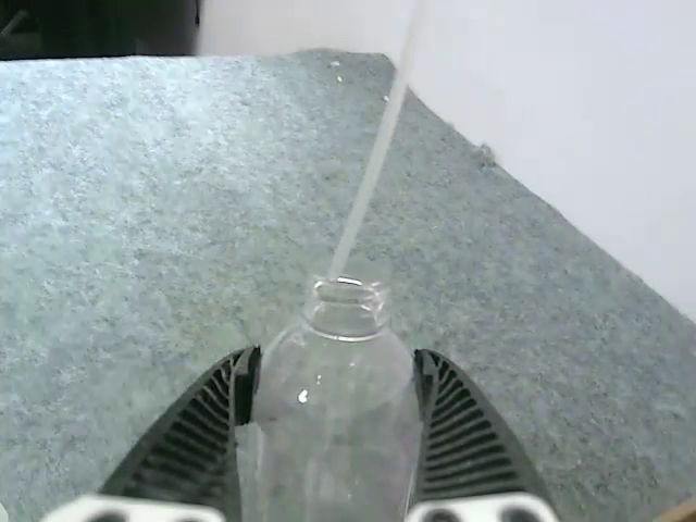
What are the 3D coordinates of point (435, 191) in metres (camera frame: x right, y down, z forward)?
(0.071, -0.064, 0.444)

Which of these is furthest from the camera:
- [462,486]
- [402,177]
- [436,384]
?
[402,177]

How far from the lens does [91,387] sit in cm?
25.8

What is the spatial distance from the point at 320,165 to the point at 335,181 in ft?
0.072

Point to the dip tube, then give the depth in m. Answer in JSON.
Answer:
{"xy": [375, 163], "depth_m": 0.450}

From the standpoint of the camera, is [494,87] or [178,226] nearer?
[178,226]

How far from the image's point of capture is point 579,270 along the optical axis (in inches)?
16.26

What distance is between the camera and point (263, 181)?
0.396 meters

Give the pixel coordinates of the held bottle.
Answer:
(332, 393)

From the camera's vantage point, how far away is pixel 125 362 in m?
0.271

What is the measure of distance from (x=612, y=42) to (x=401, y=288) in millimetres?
285

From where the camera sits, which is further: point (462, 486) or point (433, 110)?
point (433, 110)

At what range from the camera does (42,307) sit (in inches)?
11.11

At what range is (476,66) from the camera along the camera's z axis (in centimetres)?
52.4

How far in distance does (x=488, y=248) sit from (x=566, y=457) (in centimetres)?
17.2

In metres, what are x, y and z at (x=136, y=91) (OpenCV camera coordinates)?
(-0.198, -0.152, 0.441)

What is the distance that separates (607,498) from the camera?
277 millimetres

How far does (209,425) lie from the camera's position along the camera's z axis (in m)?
0.096

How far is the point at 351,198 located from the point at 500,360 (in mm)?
175
